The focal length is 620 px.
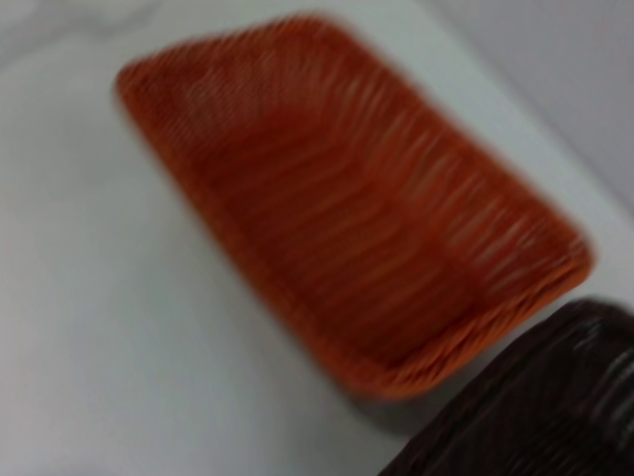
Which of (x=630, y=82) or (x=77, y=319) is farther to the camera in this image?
(x=630, y=82)

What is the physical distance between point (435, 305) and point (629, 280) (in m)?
0.162

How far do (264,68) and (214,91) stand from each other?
0.046 metres

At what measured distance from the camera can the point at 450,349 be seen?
34.4cm

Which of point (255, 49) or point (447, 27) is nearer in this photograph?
point (255, 49)

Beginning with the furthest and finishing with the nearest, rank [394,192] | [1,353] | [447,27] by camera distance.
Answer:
[447,27] > [394,192] > [1,353]

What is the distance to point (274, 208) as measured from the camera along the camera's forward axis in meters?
0.460

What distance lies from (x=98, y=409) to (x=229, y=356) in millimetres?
81

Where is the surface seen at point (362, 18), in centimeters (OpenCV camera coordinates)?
(4.4, -21.1, 60.2)

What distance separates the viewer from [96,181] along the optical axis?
0.455 m

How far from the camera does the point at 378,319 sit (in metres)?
0.424

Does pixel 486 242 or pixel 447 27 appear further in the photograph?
pixel 447 27

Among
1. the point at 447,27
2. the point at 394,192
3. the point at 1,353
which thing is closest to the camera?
the point at 1,353

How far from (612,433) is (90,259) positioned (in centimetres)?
35.1

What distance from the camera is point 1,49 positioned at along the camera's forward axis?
0.509 metres

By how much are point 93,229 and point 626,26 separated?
433mm

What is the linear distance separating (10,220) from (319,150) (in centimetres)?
22.7

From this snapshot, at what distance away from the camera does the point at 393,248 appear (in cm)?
45.7

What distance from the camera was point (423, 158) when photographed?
46.8cm

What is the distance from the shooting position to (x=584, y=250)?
0.403 m

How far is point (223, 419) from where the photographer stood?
376mm

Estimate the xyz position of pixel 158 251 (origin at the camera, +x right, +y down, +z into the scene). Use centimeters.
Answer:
(-10.9, 0.9, 43.1)

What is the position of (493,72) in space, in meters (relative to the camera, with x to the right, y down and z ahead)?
(0.166, -0.156, 0.592)
